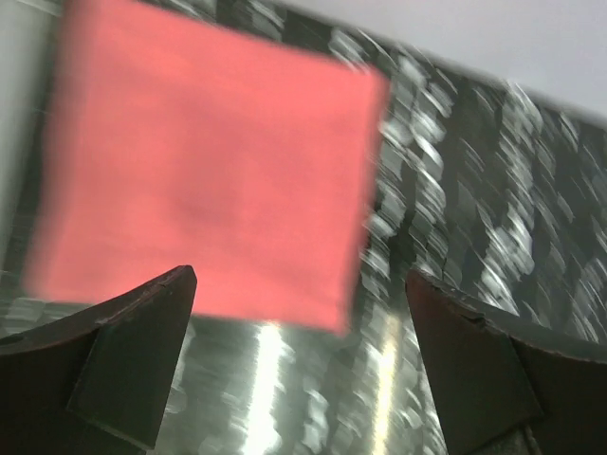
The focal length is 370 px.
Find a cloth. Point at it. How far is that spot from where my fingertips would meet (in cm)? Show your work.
Where the fingertips would meet: pixel (300, 279), depth ≈ 14.9 cm
Cloth: pixel (210, 147), depth ≈ 34.2 cm
Forward = object depth - fingertip depth = 34.2 - 14.9 = 19.3 cm
Right of the fingertips ≈ -8.6 cm
Down from the fingertips ≈ -9.7 cm
Total distance = √(forward² + right² + down²) = √(19.3² + (-8.6)² + (-9.7)²) = 23.2 cm
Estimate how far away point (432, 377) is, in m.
0.122
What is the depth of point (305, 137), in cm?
37.0
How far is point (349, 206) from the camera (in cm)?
38.2
